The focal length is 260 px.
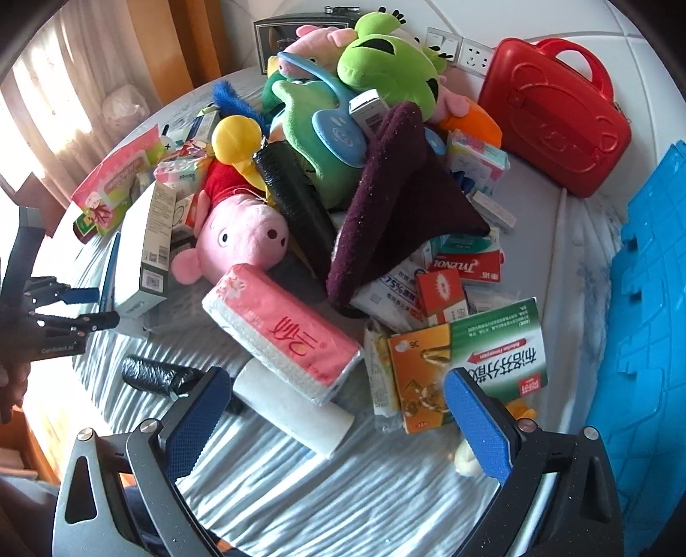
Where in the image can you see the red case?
[553, 116]

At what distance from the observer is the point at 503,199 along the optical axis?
0.271m

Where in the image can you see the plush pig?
(240, 240)

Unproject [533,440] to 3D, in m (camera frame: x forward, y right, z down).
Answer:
(0.057, 0.060, 0.047)

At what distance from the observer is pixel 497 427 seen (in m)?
0.067

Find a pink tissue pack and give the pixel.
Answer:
(283, 334)

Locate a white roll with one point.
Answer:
(296, 420)

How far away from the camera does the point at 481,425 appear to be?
76 mm

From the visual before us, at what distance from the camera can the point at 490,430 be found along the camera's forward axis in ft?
0.226

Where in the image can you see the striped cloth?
(326, 493)

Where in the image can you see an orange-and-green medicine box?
[467, 360]

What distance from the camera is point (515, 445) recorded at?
0.188 feet

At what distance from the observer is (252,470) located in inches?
6.77

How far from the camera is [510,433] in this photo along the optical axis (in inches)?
2.47

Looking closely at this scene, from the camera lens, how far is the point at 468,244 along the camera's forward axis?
0.210 metres

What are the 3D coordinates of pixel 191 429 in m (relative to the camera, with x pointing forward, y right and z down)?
(0.071, -0.052, 0.048)
